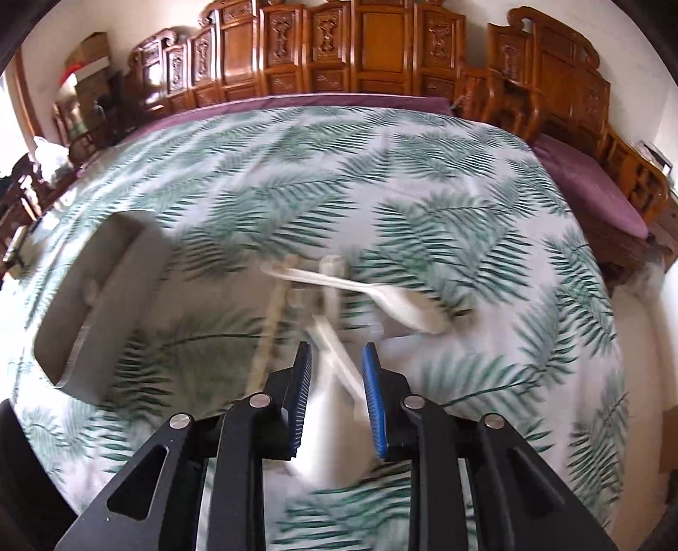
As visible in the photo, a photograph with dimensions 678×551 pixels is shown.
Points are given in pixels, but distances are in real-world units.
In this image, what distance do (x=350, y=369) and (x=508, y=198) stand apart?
0.307 metres

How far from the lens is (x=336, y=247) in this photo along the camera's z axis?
0.818ft

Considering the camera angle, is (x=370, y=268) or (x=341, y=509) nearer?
(x=341, y=509)

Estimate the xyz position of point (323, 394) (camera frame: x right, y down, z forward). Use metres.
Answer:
(-0.009, 0.073, 0.153)

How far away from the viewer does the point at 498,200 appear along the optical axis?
29.3cm

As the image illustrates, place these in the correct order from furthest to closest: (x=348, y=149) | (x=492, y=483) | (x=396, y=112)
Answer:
(x=396, y=112)
(x=348, y=149)
(x=492, y=483)

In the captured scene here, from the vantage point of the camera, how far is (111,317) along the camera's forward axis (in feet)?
0.558

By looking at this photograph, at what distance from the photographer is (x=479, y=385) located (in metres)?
0.164

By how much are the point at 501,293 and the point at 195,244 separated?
31.8 centimetres

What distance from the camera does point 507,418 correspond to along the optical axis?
14.5 cm

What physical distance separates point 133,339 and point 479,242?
1.187 ft

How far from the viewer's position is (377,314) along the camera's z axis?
205 millimetres

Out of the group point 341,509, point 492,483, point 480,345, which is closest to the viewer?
point 492,483

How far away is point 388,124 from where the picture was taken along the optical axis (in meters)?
0.438

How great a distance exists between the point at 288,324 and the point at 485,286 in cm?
17.5

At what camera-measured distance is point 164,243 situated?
0.239 m

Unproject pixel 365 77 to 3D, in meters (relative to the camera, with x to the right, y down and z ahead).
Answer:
(0.119, -0.873, 0.923)

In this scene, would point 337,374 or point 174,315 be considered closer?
point 337,374

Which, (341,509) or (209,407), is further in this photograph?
(209,407)

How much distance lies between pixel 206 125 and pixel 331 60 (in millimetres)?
744

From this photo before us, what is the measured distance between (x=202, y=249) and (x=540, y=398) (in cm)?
35.1

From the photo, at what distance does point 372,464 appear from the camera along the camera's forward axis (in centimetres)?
13.4

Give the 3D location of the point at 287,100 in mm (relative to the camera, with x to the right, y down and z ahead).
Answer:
(-214, -741, 932)
